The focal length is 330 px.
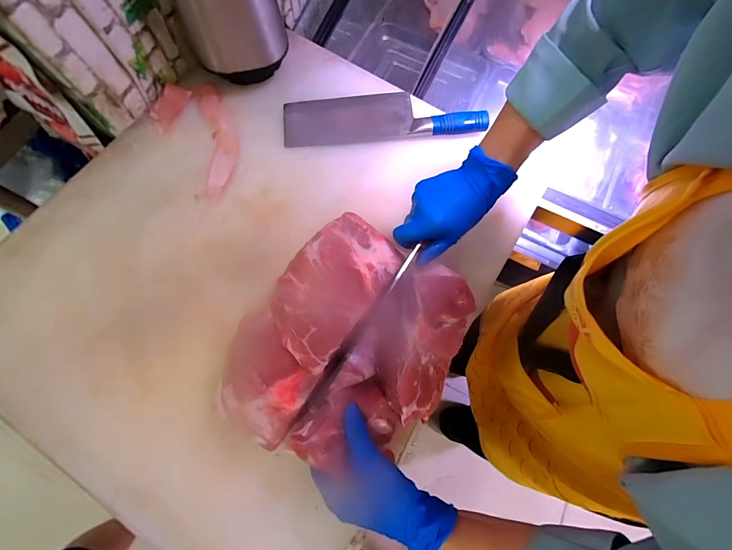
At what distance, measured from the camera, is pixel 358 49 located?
0.888 m

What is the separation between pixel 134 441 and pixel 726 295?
558 millimetres

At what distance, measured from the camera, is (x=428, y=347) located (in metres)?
0.349

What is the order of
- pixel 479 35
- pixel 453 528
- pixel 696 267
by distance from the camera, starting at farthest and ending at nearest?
pixel 479 35 → pixel 453 528 → pixel 696 267

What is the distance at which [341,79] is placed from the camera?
55.3 centimetres

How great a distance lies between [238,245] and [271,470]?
0.992 feet

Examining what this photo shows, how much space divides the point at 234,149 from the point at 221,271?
190 mm

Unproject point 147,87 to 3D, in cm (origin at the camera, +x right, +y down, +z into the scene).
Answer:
(-33.4, -28.5, 50.2)

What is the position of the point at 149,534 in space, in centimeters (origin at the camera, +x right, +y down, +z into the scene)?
(-23.7, 28.4, 36.1)

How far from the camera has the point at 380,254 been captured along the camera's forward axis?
36.5 centimetres

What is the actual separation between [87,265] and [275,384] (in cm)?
29.4

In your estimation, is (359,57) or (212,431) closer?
(212,431)

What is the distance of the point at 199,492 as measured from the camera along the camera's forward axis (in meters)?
0.395

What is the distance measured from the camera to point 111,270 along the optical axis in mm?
424

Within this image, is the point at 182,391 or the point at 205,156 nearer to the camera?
the point at 182,391

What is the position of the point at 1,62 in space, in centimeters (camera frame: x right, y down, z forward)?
(-45.1, -26.2, 40.8)

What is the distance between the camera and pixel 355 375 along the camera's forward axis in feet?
1.184

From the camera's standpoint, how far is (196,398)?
432 mm

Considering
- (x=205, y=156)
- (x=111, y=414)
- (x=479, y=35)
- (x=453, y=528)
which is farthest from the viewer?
(x=479, y=35)

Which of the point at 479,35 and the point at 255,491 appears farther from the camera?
the point at 479,35

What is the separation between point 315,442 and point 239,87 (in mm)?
540

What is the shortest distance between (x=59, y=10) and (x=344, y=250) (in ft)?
1.425

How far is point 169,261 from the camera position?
44.7 centimetres
